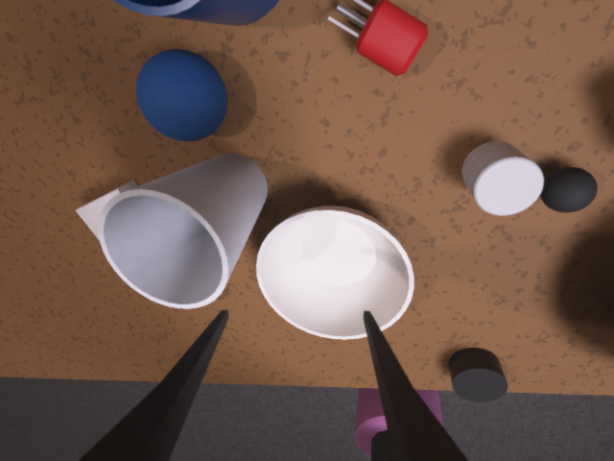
Q1. Say the depth of the charger at column 386, row 35.
A1. It's roughly 16.5 cm from the lens.

Q2. Assess if the cylinder at column 502, row 178 is at a larger distance from the camera than the bowl at column 335, row 272.
A2. no

Q3. So how far away from us is the ball at column 181, row 95 in this picture?
A3. The depth is 17.8 cm.

